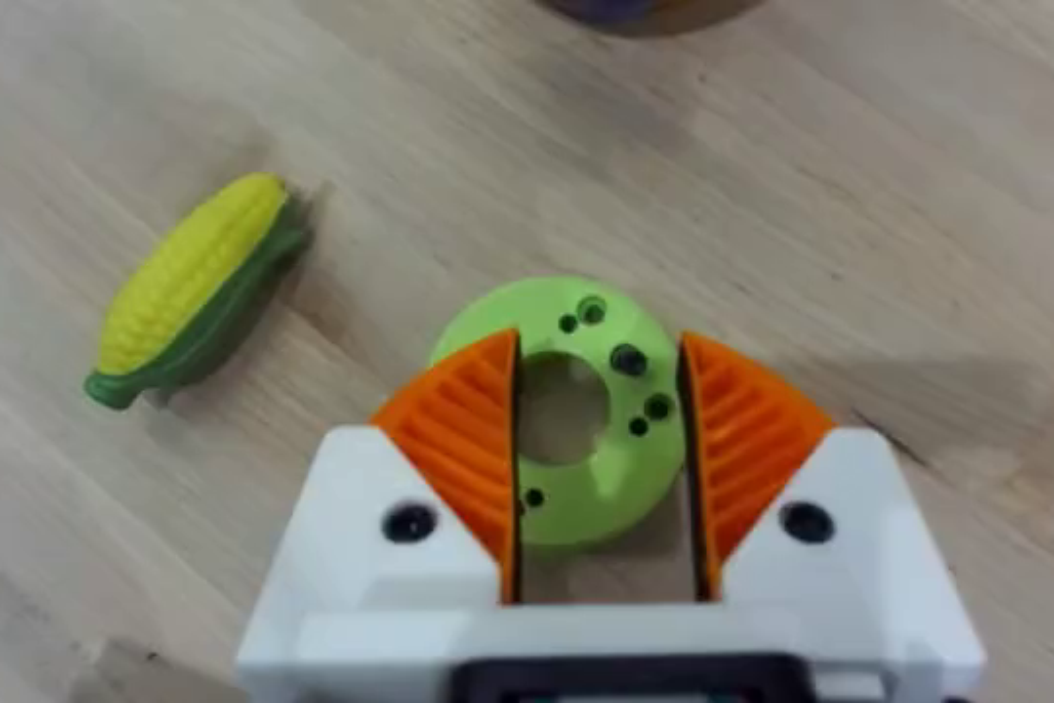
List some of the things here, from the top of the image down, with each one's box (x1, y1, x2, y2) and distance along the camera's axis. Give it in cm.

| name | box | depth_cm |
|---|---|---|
| yellow toy corn | [84, 174, 308, 410] | 23.2 |
| green plastic ring | [431, 277, 685, 549] | 22.4 |
| dark round object | [609, 344, 648, 377] | 22.6 |
| dark round object | [644, 394, 673, 420] | 23.1 |

